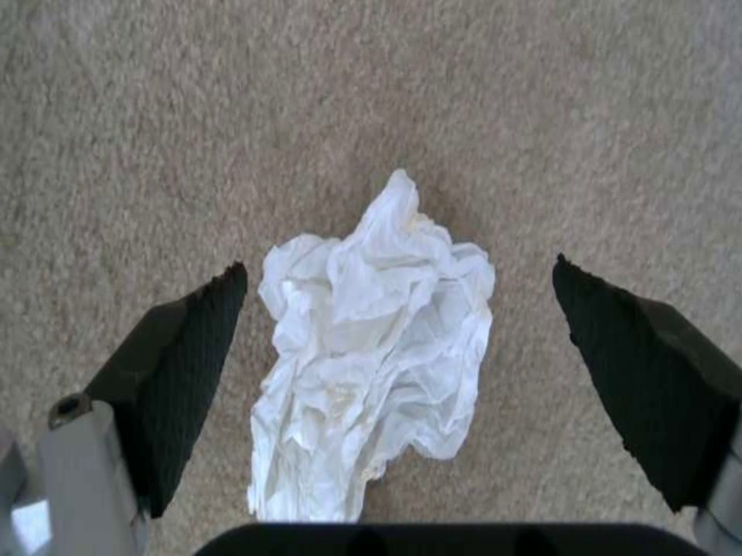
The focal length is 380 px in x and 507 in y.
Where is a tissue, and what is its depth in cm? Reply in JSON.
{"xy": [371, 347], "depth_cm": 12.8}
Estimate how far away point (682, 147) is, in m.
0.16
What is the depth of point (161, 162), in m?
0.14
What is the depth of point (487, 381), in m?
0.15
